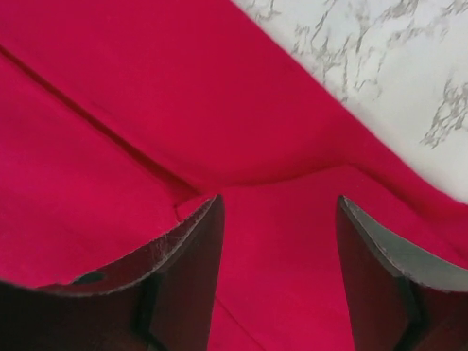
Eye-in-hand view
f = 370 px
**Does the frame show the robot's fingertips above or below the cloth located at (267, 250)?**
above

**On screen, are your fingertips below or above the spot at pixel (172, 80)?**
below

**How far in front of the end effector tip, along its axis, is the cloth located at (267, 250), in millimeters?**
31

